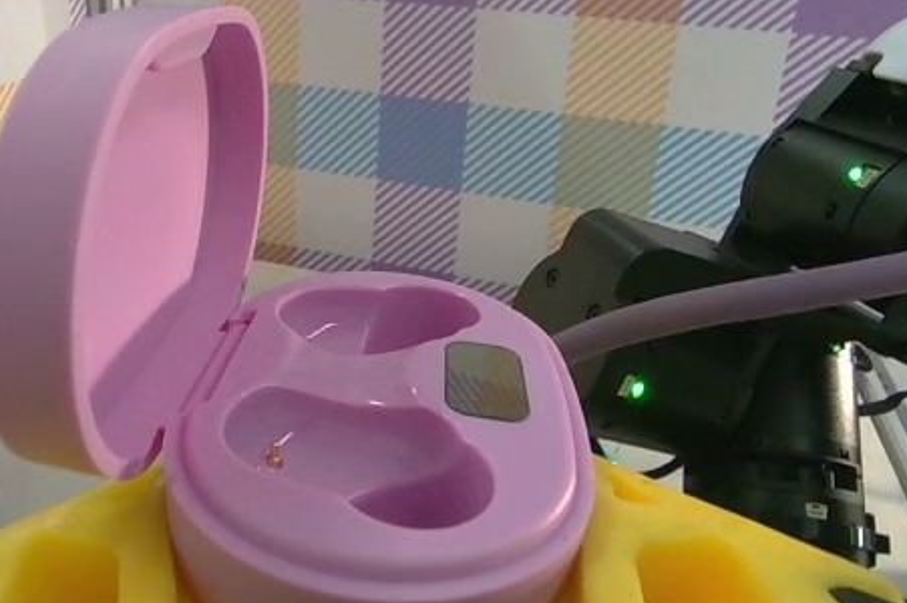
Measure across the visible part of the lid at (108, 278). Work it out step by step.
Actual span ~ 4.0 cm
Opposite edges: (80, 469), (149, 8)
Apparent span = sqrt((149 - 80)**2 + (469 - 8)**2) = 466 px
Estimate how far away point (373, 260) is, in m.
0.83
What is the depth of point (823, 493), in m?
0.25
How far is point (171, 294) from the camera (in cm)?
9.6
